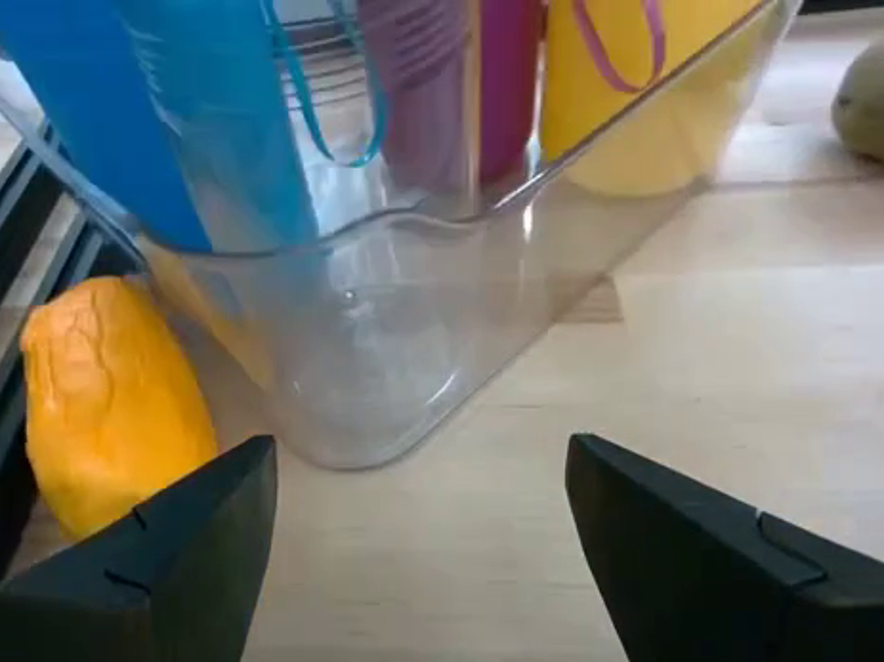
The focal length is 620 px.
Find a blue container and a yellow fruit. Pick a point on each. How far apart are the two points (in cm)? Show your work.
Blue container: pixel (62, 37), depth ≈ 15.0 cm
Yellow fruit: pixel (121, 435), depth ≈ 16.5 cm
Gap across the image ≈ 10.0 cm
Depth gap = 16.5 − 15.0 = 1.5 cm
Straight-line distance = √(gap across the image² + depth gap²) = √(10.0² + 1.5²) = 10.1 cm
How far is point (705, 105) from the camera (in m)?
0.20
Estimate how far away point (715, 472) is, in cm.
18.3
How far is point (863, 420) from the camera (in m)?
0.19
